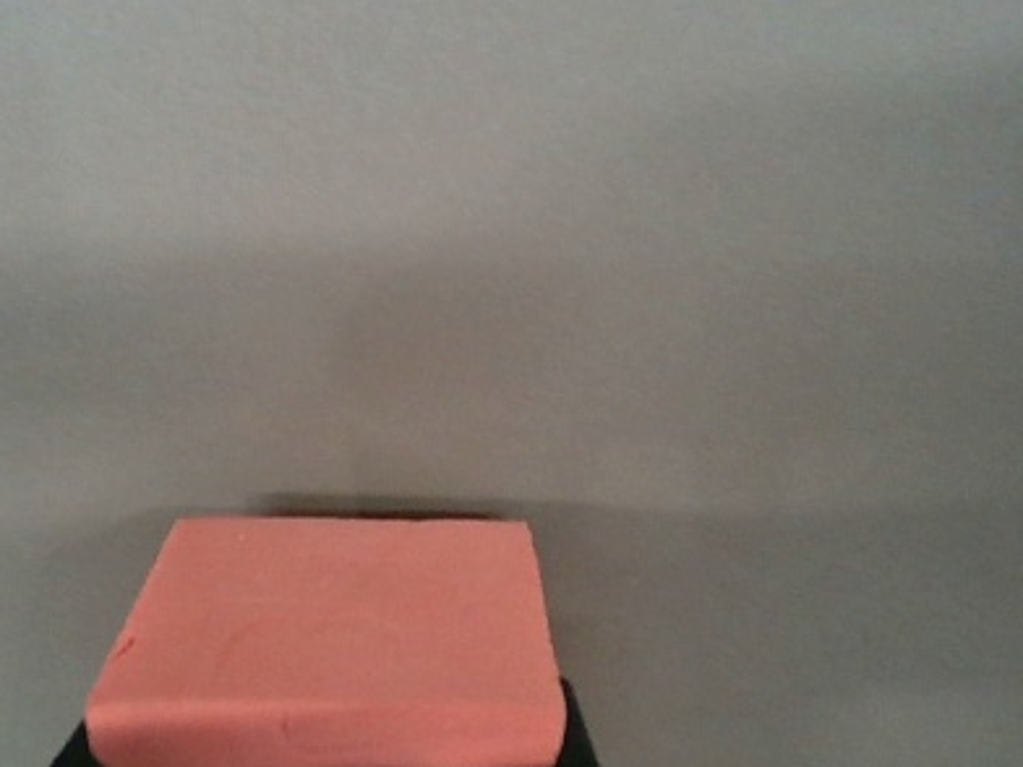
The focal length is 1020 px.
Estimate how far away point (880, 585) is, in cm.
18.8
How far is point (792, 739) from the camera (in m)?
0.202
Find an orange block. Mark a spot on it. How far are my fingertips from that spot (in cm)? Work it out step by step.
Where the fingertips would meet: pixel (341, 756), depth ≈ 16.4 cm
Orange block: pixel (324, 716), depth ≈ 12.0 cm
Forward = object depth - fingertip depth = 12.0 - 16.4 = -4.4 cm
Right of the fingertips ≈ 0.1 cm
Down from the fingertips ≈ -2.2 cm
Distance = sqrt(forward^2 + right^2 + down^2) = sqrt((-4.4)^2 + 0.1^2 + (-2.2)^2) = 4.9 cm
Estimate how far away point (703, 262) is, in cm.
17.0
